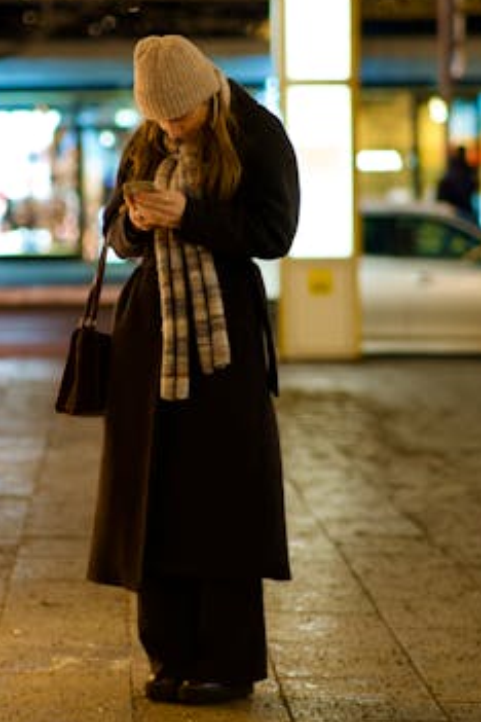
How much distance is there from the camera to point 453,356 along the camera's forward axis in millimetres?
21108

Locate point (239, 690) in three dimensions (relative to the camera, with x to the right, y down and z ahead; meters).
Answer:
(0.00, 0.94, 6.91)

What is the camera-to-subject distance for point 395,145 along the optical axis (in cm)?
4348

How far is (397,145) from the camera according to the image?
4345 cm

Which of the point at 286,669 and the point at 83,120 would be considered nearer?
the point at 286,669

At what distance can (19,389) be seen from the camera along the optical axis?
58.7 ft

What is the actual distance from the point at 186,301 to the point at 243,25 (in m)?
35.2

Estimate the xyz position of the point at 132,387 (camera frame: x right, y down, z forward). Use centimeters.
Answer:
(-31, 8, 680)

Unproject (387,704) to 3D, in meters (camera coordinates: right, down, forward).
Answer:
(0.42, 0.99, 6.95)

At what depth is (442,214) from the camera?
69.5ft

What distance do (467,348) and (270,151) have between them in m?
14.3

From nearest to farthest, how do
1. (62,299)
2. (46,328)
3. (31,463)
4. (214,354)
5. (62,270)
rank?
(214,354)
(31,463)
(46,328)
(62,299)
(62,270)

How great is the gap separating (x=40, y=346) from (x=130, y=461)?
17260mm

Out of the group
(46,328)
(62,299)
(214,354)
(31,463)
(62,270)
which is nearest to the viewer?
(214,354)

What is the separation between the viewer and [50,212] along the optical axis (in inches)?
1733

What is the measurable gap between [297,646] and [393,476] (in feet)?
15.4

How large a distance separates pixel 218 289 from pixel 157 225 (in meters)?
0.28

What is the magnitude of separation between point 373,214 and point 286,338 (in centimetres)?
198

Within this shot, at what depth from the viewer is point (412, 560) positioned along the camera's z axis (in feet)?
31.8

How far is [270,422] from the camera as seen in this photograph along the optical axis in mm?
6861

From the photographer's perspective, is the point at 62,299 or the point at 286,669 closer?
the point at 286,669

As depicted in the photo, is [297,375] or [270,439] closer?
[270,439]

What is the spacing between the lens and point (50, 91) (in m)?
43.6
